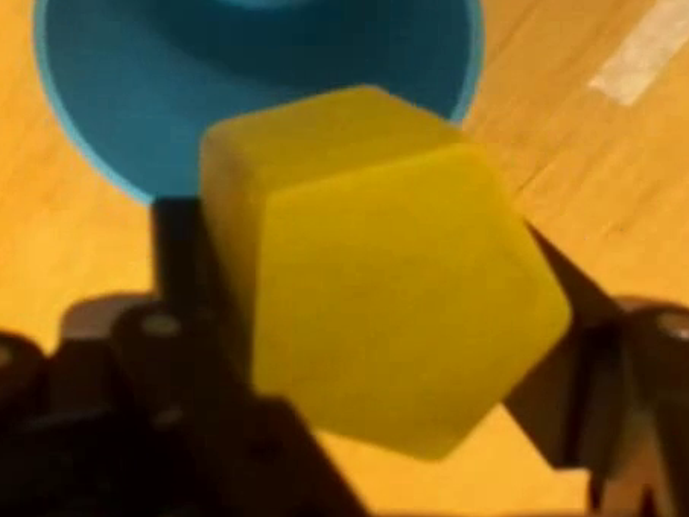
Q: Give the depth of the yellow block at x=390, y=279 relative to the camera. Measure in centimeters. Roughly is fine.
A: 13 centimeters.
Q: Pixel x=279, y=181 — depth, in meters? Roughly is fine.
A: 0.13 meters.
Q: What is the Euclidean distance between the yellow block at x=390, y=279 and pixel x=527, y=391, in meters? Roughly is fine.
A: 0.03 meters.
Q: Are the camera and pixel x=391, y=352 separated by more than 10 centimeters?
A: Yes.
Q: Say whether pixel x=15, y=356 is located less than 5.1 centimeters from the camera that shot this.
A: No.
